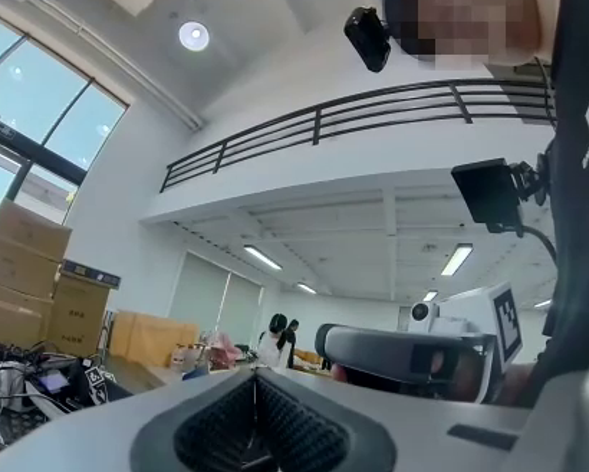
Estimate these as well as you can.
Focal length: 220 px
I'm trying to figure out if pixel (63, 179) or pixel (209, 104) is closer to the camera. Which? pixel (63, 179)
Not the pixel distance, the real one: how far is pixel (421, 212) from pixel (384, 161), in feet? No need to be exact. ~3 ft
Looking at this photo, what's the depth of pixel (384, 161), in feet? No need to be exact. ~6 ft
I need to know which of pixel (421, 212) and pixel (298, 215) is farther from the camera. pixel (298, 215)
